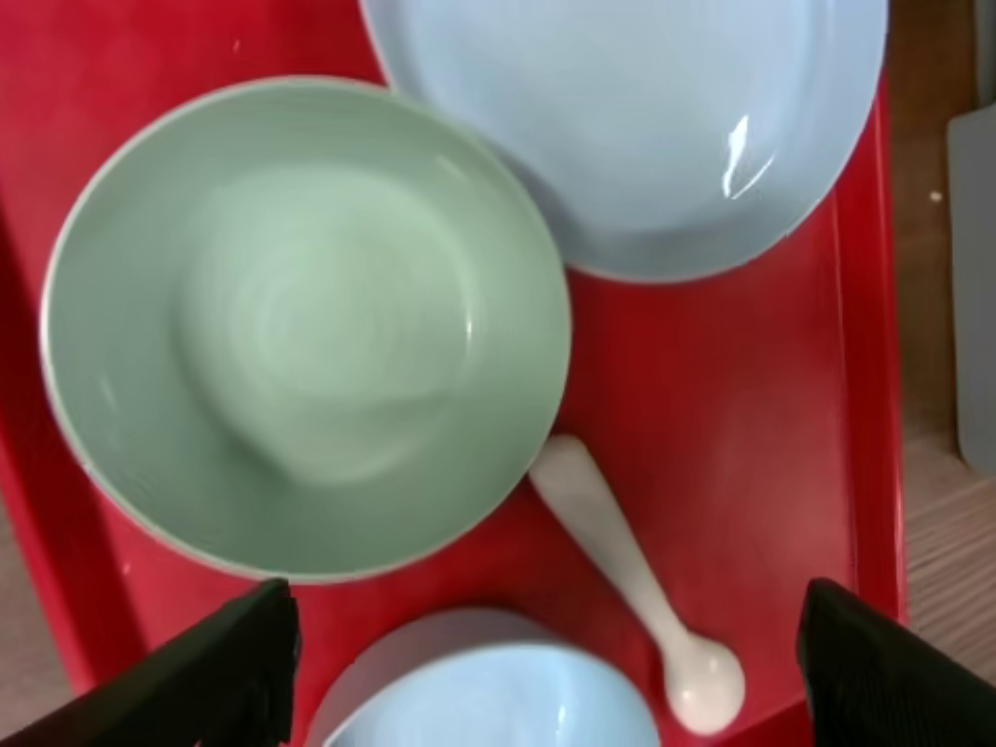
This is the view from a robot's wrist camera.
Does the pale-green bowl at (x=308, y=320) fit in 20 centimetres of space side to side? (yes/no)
Yes
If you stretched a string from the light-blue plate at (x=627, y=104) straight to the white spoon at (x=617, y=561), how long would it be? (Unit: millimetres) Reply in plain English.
From the light-blue plate at (x=627, y=104) to the white spoon at (x=617, y=561) it is 160 millimetres.
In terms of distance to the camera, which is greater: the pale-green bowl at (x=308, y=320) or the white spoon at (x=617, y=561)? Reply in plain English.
As for the pale-green bowl at (x=308, y=320) and the white spoon at (x=617, y=561), the farther away is the white spoon.
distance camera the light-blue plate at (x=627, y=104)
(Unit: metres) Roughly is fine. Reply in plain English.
The camera is separated from the light-blue plate at (x=627, y=104) by 0.23 metres.
